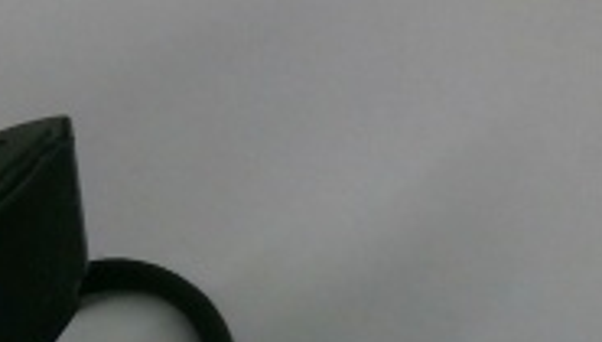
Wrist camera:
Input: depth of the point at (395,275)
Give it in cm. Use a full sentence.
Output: The point at (395,275) has a depth from the camera of 14.1 centimeters.
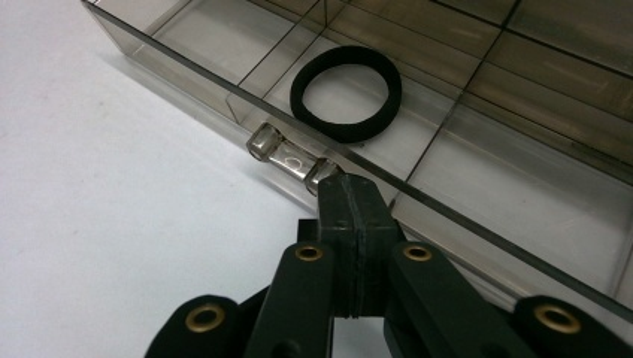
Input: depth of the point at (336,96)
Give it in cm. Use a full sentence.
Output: The point at (336,96) has a depth from the camera of 14.1 centimeters.
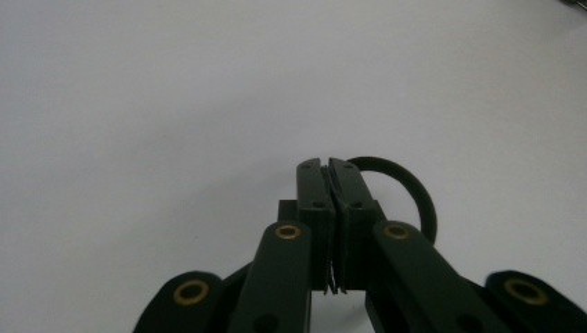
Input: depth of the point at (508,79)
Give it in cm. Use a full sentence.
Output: The point at (508,79) has a depth from the camera of 19.9 centimeters.
